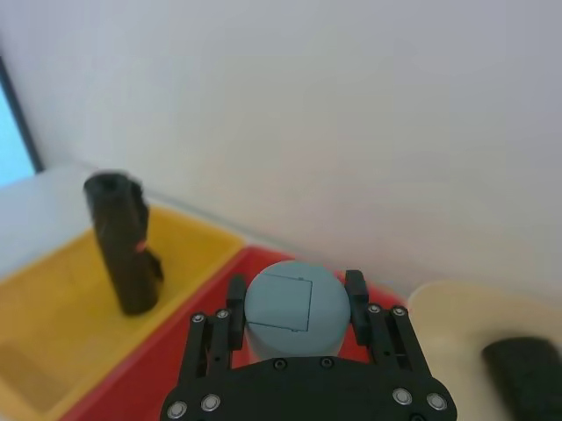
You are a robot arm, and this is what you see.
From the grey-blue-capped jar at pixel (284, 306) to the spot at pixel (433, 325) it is 26.9 centimetres.
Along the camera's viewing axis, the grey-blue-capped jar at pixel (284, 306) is 14.9 centimetres out.
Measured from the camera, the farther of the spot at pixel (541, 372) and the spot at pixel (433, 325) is the spot at pixel (433, 325).
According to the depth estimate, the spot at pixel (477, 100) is 28.8 centimetres from the camera.
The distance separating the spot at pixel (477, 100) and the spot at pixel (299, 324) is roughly 25.5 centimetres.
